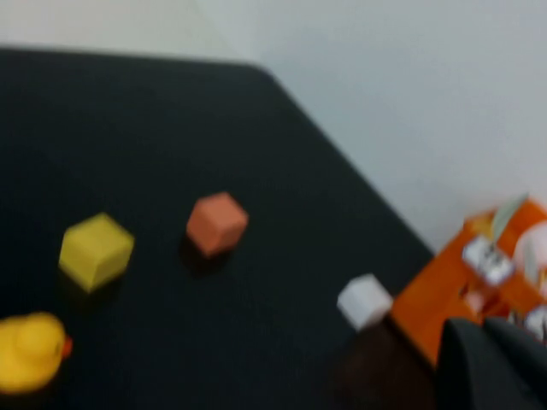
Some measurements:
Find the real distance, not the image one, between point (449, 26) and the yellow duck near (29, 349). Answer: Estimated: 51.3 centimetres.
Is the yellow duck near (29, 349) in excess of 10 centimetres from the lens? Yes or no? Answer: Yes
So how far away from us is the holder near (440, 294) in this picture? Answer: 47.8 centimetres from the camera.
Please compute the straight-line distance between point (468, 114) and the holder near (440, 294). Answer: My estimate is 21.6 centimetres.
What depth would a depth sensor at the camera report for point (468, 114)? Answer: Point (468, 114) sits about 57.4 centimetres away.
